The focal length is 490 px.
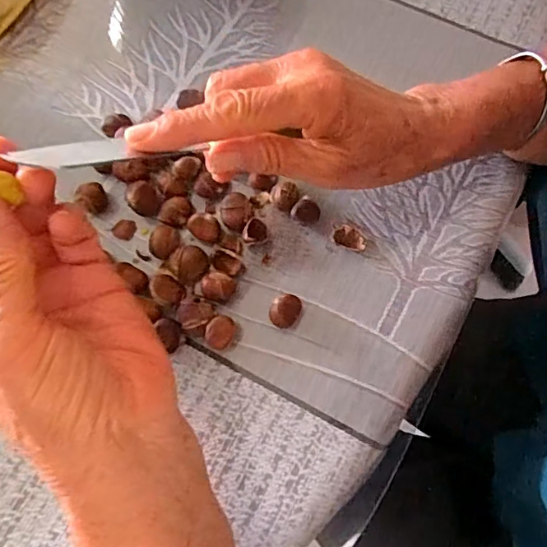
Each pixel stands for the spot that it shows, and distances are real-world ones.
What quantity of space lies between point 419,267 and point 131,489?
207 mm

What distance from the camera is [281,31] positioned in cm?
38.3

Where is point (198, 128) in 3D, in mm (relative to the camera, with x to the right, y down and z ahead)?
(-32, -66, 225)

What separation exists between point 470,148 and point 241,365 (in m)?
0.196

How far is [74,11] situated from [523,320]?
1.571ft

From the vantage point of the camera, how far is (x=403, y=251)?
0.325m

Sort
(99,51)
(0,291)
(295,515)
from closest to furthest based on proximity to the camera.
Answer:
(0,291) < (295,515) < (99,51)

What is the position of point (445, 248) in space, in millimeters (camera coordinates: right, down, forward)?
(120, -18, 320)

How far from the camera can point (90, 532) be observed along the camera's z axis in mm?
223

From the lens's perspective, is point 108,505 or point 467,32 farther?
point 467,32

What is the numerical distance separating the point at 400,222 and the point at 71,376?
0.717 ft

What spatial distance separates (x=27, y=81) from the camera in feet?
1.311

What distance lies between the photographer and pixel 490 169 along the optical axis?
32.6cm

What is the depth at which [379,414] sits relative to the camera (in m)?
0.302

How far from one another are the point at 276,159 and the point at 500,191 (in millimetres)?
176

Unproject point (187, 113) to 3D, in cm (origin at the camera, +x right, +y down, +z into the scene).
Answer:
(-3.6, -7.3, 22.4)

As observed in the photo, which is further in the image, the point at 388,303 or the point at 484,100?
the point at 388,303

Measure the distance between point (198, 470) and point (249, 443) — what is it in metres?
0.061

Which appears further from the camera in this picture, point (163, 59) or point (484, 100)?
point (163, 59)

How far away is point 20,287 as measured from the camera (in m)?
0.207

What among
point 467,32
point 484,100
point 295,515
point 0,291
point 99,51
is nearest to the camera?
point 0,291

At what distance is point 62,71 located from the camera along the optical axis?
0.399 m

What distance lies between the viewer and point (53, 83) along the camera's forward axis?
397 mm
